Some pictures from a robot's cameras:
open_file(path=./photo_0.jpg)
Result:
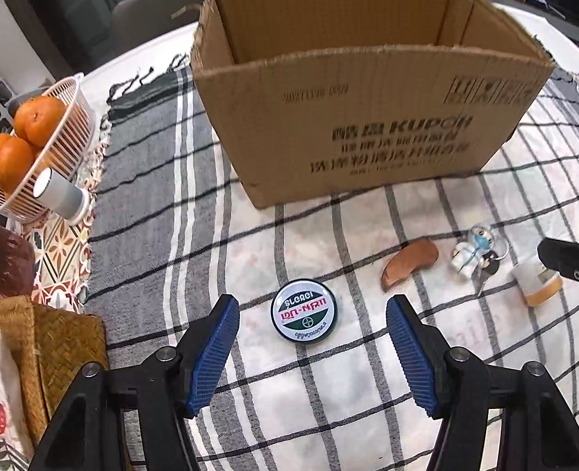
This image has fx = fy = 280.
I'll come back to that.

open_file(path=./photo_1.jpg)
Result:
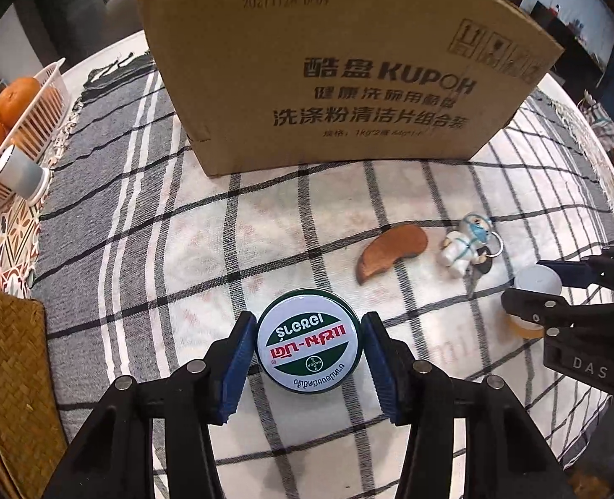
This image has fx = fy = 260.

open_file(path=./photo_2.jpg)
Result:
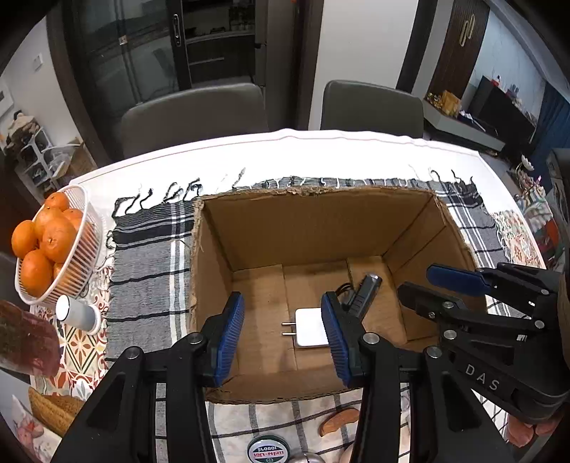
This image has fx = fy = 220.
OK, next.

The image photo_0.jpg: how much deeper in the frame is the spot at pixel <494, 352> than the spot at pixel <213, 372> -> About 0.090 m.
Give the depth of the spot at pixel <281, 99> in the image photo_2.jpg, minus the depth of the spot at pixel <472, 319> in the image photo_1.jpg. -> 1.177 m.
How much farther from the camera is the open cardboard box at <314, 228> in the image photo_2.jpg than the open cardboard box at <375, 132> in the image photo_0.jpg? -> 0.053 m.
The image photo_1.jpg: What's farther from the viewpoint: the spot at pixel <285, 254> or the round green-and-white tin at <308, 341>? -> The spot at pixel <285, 254>.
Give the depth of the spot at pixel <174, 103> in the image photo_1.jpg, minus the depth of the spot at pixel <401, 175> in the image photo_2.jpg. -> -0.318 m.
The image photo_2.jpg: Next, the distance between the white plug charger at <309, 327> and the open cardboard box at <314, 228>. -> About 0.111 m.
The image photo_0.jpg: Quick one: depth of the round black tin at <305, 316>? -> About 0.194 m.
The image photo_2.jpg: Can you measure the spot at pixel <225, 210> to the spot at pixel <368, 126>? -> About 0.554 m.
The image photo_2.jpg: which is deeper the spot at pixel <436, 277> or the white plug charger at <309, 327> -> The white plug charger at <309, 327>.
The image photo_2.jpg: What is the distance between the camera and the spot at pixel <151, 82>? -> About 0.884 m.
